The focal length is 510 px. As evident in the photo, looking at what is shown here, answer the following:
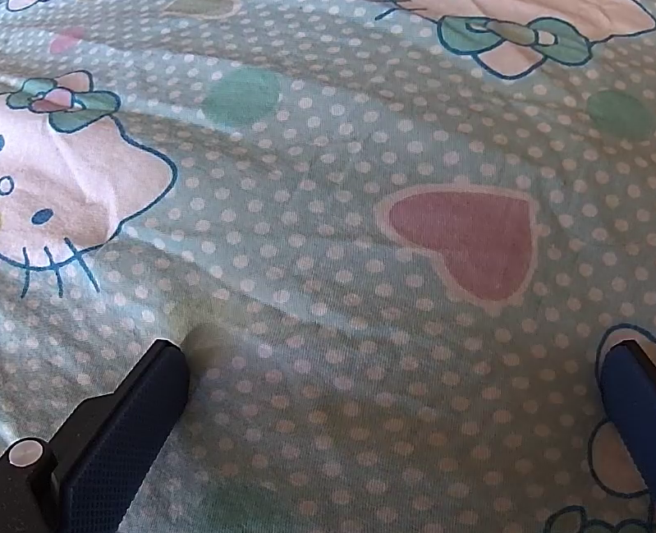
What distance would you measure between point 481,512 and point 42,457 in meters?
0.076

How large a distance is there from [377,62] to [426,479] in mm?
112

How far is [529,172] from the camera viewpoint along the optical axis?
114 mm

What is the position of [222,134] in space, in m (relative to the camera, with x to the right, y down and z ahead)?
(-0.029, -0.035, 0.133)

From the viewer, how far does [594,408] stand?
0.290 ft

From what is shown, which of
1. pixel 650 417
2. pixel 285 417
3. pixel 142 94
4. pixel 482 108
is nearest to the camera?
pixel 650 417

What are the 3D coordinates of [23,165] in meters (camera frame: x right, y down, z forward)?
(-0.101, -0.030, 0.142)

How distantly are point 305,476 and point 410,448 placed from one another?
0.067 ft

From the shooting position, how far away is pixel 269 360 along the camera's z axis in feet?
0.336

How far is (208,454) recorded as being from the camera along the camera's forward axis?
0.095 metres

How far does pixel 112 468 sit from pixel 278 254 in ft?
0.194

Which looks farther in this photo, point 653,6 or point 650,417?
point 653,6

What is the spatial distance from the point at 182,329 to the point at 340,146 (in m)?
0.059

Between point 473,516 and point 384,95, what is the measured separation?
4.17 inches

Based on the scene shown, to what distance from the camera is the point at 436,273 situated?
0.107 metres

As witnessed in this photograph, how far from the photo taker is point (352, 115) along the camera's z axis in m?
0.130

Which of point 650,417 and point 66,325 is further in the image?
point 66,325

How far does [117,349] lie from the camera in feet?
0.357

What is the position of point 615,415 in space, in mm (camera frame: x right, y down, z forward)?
(55, 31, 85)

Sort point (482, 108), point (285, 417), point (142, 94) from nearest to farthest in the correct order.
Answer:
point (285, 417) → point (482, 108) → point (142, 94)

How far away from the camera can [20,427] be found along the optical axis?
0.102 meters

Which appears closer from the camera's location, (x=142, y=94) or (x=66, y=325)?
(x=66, y=325)

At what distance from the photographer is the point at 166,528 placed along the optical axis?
8.8 cm
